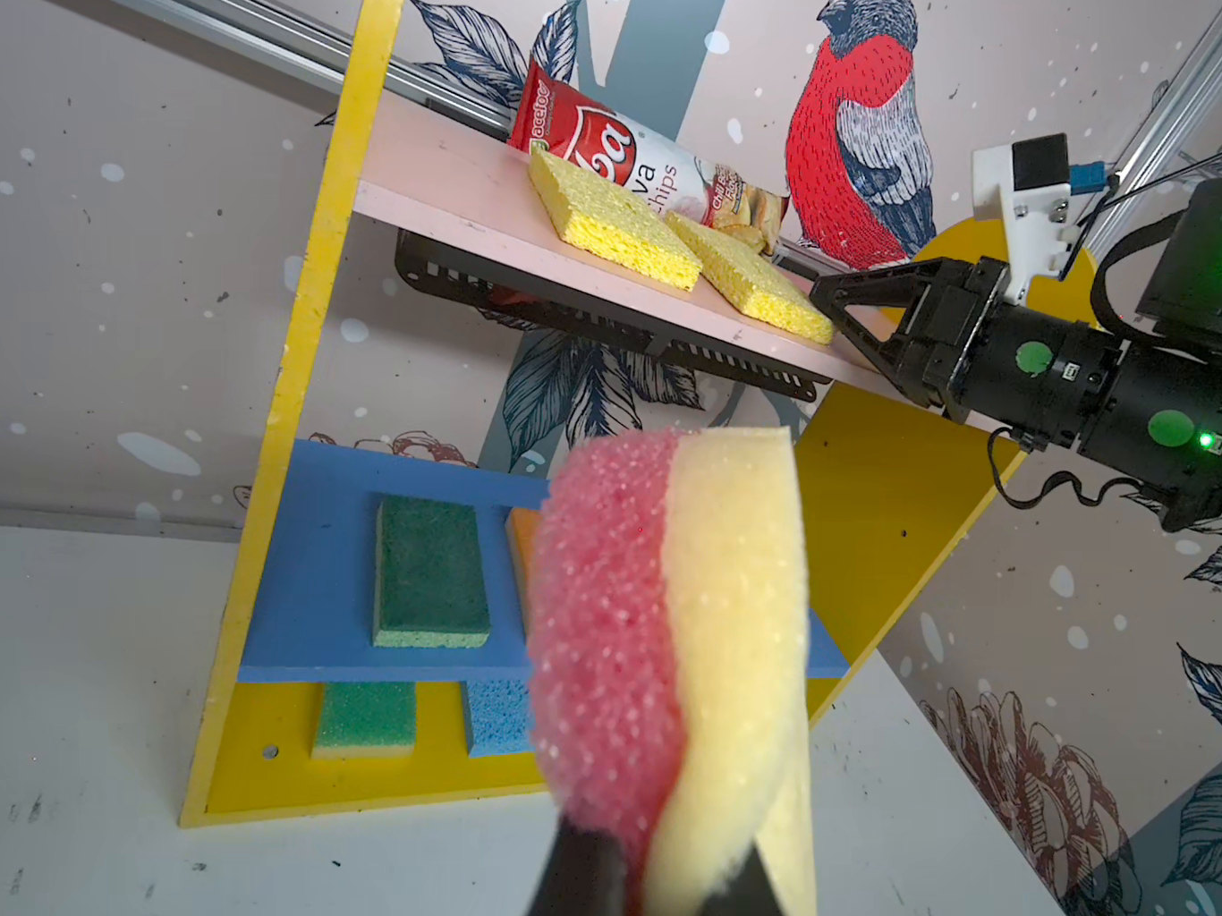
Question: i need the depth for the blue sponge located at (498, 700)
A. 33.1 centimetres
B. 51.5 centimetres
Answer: B. 51.5 centimetres

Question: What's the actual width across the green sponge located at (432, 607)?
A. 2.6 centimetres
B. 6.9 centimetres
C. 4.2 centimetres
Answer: B. 6.9 centimetres

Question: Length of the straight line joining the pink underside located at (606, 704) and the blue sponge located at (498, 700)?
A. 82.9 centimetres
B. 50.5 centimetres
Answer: B. 50.5 centimetres

